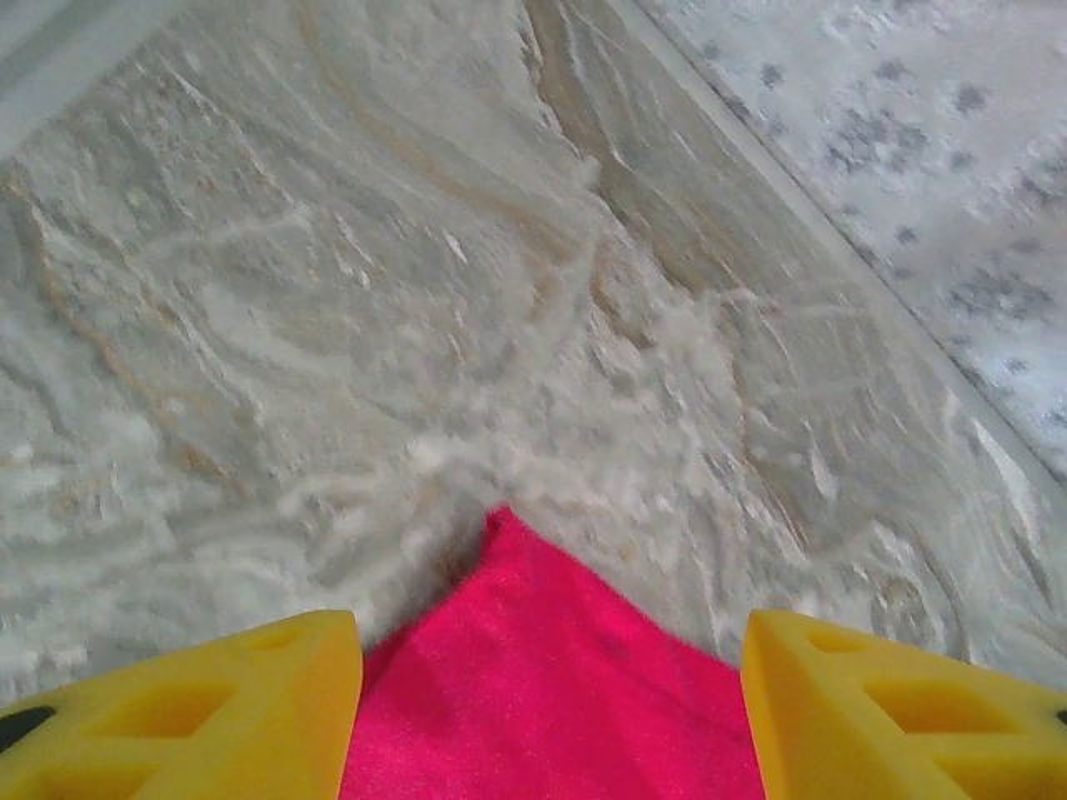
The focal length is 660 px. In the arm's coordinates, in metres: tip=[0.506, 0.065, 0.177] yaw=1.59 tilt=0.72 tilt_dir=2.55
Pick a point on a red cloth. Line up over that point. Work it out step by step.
Red cloth: at (536, 687)
Going straight down, the gripper lands at: (355, 548)
Error right in the picture ~ 0.070 m
Error up in the picture ~ -0.057 m
Picture right, in the arm's axes = (cos(yaw), sin(yaw)) = (cos(1.59), sin(1.59)) = (-0.019, 1.000)
Picture up, in the arm's axes = (-sin(yaw), cos(yaw)) = (-1.000, -0.019)
Move = error right * picture right + error up * picture up = 0.070 * (-0.019, 1.000) + (-0.057) * (-1.000, -0.019) = (0.056, 0.071) m
New position = tip + move = (0.506, 0.065) + (0.056, 0.071) = (0.562, 0.136) m
Distance to move = sqrt(0.056**2 + 0.071**2) = 0.090 m
Lined up before moving (within 0.02 m)? 0.090 >= 0.02, so no
